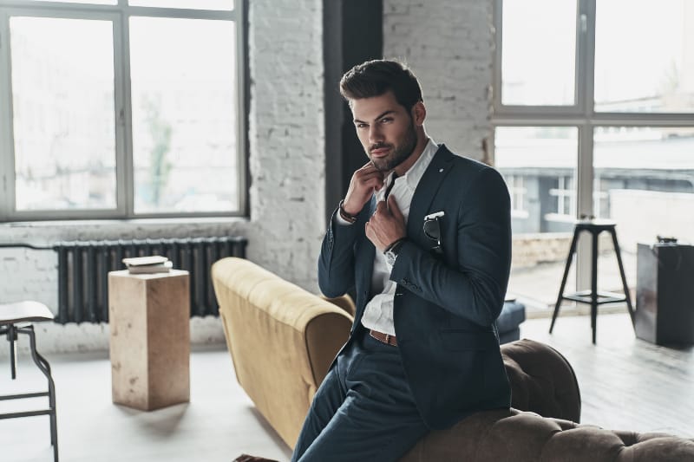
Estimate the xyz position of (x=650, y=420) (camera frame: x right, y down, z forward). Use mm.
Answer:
(1539, 964, 3939)

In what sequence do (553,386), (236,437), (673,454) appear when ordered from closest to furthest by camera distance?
(673,454), (553,386), (236,437)

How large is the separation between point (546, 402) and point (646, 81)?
19.2ft

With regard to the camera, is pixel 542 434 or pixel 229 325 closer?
pixel 542 434

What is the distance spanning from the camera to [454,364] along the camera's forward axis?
5.49 ft

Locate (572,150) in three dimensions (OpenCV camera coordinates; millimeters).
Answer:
(2062, -736, 7082)

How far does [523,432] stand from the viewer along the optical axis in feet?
5.35

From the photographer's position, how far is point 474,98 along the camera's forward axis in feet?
21.2

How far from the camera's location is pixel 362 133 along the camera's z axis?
5.98ft

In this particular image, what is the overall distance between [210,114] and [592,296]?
3.26 meters

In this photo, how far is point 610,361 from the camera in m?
5.18

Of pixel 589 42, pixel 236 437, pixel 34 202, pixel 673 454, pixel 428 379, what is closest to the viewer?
pixel 673 454

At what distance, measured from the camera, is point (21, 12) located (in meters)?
5.68

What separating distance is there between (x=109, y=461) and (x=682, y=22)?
6.34 meters

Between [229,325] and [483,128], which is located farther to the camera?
[483,128]

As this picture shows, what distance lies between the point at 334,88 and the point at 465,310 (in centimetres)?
400

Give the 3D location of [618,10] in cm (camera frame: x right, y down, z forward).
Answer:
(247, -201, 706)

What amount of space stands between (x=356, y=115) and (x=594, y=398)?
312cm

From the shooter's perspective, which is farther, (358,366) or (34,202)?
(34,202)

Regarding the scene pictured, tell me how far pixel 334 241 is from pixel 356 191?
0.52ft

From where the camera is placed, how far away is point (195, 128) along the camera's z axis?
6.14m

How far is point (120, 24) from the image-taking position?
5879 mm

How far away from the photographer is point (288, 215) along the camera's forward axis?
605 centimetres
